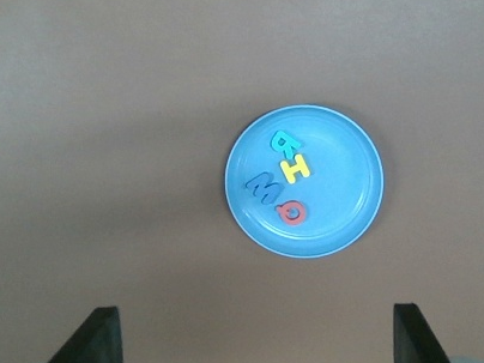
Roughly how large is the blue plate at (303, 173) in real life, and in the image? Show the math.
Actual size ≈ 19.6 cm
Edges: (225, 181), (382, 181)
Size in the image = 382 - 225 = 157 px
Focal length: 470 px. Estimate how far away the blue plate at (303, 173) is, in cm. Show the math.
Depth = focal length × actual size / size in the image = 470 × 19.6 / 157 = 58.7 cm
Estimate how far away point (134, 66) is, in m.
0.582
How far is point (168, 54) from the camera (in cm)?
57.7
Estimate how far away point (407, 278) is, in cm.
62.2
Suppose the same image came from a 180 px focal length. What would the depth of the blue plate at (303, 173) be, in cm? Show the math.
Depth = focal length × actual size / size in the image = 180 × 19.6 / 157 = 22.5 cm
